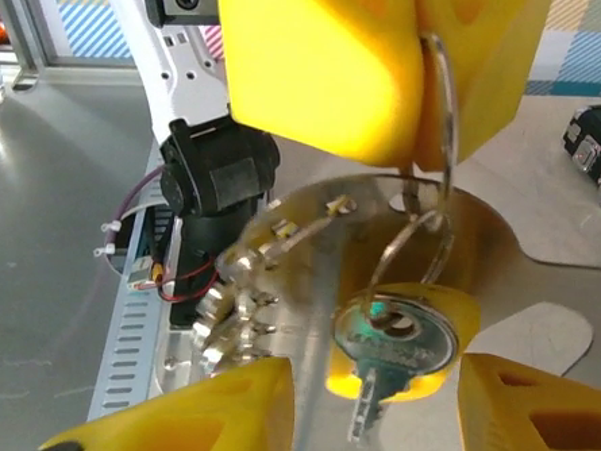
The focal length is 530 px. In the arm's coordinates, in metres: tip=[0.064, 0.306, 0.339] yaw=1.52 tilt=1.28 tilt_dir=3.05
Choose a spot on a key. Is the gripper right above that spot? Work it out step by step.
Key: at (416, 346)
Where the gripper would land: (375, 385)
Error right in the image: about 0.008 m
Error up in the image: about 0.007 m
Image right, in the arm's axes = (cos(yaw), sin(yaw)) = (cos(1.52), sin(1.52)) = (0.051, 0.999)
Image up, in the arm's axes = (-sin(yaw), cos(yaw)) = (-0.999, 0.051)
Move = error right * image right + error up * image up = 0.008 * (0.051, 0.999) + 0.007 * (-0.999, 0.051) = (-0.007, 0.008) m
Goal = tip + move = (0.064, 0.306) + (-0.007, 0.008) = (0.057, 0.314) m
Distance to move = sqrt((-0.007)^2 + 0.008^2) = 0.011 m
Lined up (within 0.02 m)? 0.011 < 0.02, so yes
